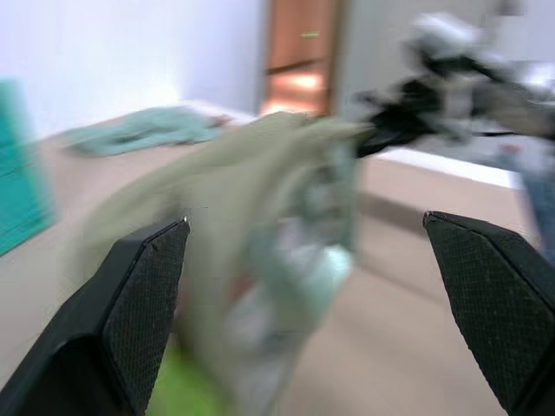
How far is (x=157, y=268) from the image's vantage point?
7.9 centimetres

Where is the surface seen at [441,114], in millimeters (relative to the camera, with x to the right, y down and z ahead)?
(157, -89, 327)

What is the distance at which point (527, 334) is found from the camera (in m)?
0.062

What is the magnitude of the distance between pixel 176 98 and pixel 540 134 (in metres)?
0.752

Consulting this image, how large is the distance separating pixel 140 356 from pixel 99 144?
0.577m

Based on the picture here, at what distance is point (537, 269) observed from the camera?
6.5 cm

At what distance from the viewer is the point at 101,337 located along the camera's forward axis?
0.056 metres

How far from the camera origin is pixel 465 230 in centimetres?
8.1

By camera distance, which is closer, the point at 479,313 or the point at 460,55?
the point at 479,313

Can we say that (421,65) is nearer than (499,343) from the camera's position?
No

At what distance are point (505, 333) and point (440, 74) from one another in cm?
30.9

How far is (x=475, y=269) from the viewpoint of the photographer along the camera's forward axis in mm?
77

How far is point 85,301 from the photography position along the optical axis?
6.1cm

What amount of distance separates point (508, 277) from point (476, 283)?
10mm

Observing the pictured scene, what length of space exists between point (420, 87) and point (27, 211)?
0.424 m

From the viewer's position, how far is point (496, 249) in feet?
0.234

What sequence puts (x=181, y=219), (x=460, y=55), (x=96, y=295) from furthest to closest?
(x=460, y=55), (x=181, y=219), (x=96, y=295)

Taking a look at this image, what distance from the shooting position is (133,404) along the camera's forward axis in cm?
6.4

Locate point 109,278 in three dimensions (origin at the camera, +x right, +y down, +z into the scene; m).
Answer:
(-0.033, 0.014, 0.066)

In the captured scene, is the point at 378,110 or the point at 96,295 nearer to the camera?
the point at 96,295

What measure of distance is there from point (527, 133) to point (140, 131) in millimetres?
562

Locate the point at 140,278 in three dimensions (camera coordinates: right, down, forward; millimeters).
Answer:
(-28, 15, 70)

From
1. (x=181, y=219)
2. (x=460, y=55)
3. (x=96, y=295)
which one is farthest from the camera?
(x=460, y=55)
